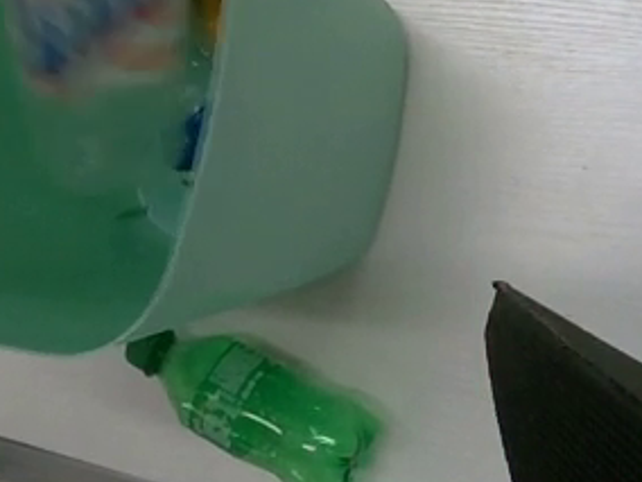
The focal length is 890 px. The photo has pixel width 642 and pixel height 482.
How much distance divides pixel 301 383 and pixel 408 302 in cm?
7.8

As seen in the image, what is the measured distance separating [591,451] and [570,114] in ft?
1.35

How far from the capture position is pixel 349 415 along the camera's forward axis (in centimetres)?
50.5

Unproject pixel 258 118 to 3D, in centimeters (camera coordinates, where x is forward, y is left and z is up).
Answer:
(31.3, 2.2, 4.4)

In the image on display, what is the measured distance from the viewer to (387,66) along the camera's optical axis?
18.56 inches

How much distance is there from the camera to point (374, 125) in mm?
461

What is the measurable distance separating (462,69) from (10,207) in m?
0.27

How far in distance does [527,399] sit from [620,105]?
0.39 metres

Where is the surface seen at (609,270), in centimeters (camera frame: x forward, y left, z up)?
(48.7, -15.4, -1.5)

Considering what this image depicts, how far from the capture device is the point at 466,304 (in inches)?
20.26

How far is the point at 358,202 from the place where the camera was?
0.47m

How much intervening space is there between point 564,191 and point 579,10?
99 mm

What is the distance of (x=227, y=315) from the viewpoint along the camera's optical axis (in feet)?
1.86

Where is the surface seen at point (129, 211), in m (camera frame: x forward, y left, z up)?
(0.572, 0.125, 0.019)

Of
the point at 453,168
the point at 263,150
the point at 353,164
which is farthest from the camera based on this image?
the point at 453,168

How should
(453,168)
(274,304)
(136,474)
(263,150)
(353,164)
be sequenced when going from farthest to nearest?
(136,474) > (274,304) > (453,168) > (353,164) > (263,150)

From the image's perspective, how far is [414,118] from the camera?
523 mm

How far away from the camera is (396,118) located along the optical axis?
506 mm

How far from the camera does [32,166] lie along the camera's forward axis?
49.0 cm

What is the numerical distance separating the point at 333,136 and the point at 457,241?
149 millimetres

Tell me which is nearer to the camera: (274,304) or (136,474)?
(274,304)

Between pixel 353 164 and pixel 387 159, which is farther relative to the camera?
pixel 387 159
